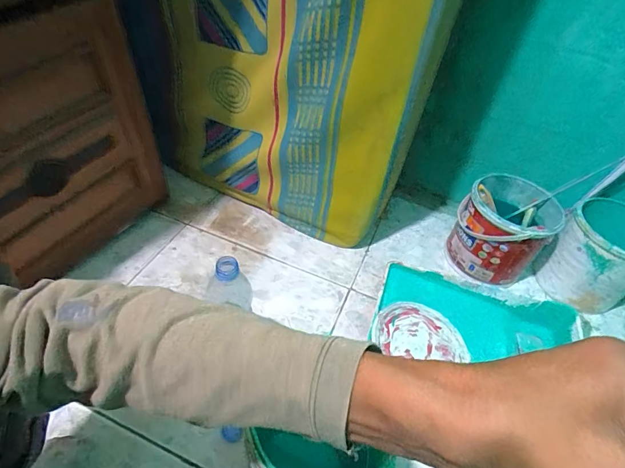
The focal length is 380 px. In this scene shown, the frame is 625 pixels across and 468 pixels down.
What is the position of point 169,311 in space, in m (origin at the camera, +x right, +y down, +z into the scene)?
(-0.082, 0.045, 0.219)

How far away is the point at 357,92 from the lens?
65.9 centimetres

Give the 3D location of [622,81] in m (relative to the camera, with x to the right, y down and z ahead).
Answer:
(0.591, -0.290, 0.724)

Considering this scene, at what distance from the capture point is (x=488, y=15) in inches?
29.42

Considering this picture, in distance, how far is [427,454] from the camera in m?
0.167

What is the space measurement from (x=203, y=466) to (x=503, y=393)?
53.8cm

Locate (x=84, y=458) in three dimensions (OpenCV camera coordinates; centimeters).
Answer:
(-31.4, 31.0, 52.4)

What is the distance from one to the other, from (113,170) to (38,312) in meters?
0.586

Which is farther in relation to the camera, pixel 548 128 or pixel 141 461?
pixel 548 128

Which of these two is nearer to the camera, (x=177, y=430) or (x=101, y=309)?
(x=101, y=309)

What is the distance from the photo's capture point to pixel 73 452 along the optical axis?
523mm

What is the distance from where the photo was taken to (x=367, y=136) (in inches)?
27.44

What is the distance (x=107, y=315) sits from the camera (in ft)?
0.718

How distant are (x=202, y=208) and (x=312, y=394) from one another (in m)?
0.802

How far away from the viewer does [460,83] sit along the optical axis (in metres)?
0.817

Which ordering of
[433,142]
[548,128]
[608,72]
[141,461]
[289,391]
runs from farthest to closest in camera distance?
[433,142] > [548,128] > [608,72] > [141,461] > [289,391]

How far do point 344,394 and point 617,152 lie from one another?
89.6 centimetres

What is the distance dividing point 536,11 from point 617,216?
45.3 cm

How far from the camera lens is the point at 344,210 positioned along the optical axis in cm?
82.1

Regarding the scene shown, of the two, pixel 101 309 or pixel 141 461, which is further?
pixel 141 461

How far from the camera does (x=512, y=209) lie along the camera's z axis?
0.876 metres

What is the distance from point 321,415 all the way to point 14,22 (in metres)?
0.578

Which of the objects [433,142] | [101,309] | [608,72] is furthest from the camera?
[433,142]
